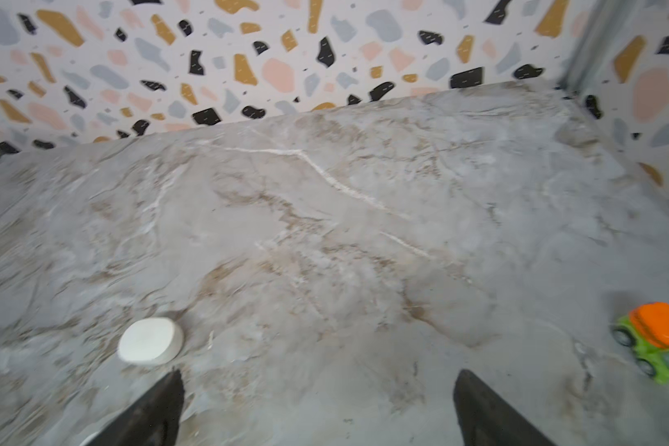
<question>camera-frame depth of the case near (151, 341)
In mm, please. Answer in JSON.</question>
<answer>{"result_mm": 276}</answer>
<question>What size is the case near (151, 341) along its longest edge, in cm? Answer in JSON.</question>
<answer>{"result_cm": 6.5}</answer>
